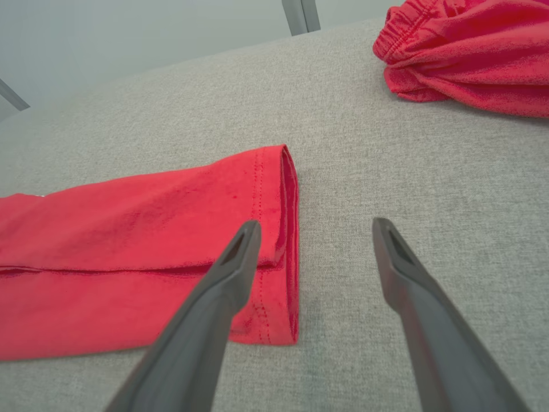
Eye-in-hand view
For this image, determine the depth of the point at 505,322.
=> 10.9 cm
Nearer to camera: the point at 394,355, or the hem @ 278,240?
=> the point at 394,355
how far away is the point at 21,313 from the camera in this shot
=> 20.5 cm
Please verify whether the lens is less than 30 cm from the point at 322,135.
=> yes
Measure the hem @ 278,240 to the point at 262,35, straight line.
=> 64.1 cm
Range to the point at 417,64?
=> 17.5 cm
